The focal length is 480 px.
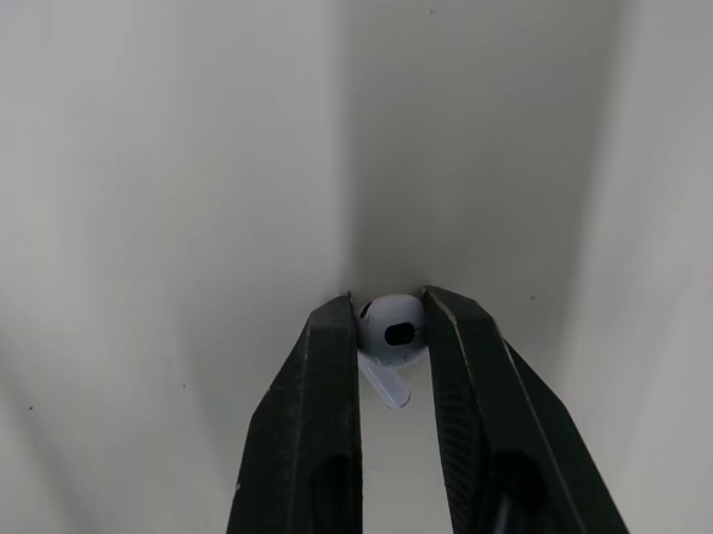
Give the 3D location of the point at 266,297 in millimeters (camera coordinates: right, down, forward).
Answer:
(-18, 6, 97)

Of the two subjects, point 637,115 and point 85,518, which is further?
point 85,518

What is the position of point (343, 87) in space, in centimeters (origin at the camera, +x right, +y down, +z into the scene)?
(-0.2, -3.1, 8.0)

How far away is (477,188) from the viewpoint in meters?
0.090

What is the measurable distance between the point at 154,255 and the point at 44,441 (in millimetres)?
59

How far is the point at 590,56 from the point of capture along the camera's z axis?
0.266 feet

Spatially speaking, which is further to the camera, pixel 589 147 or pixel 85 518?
pixel 85 518

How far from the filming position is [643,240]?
98 millimetres

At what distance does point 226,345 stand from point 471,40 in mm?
76

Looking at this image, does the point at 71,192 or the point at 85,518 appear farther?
the point at 85,518

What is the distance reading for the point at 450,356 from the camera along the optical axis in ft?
0.250

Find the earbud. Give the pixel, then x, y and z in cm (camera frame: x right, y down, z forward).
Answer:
[394,329], at (0.7, 1.2, 9.3)

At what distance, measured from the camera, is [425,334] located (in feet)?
0.303

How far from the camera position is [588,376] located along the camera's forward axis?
0.378 ft

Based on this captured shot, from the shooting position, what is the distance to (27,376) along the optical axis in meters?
0.100

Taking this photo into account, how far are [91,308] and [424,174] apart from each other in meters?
0.072

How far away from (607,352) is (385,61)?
0.279 ft

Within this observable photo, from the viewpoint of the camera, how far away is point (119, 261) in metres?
0.089
